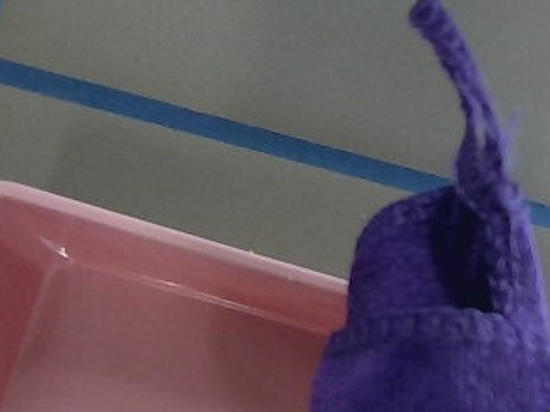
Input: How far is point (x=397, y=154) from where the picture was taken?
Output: 0.346 m
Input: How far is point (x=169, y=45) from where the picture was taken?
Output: 0.343 m
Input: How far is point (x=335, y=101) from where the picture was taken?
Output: 0.347 m
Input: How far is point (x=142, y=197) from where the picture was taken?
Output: 0.332 m
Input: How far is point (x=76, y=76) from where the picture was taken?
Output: 0.337 m
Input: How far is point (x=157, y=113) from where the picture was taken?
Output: 0.338 m
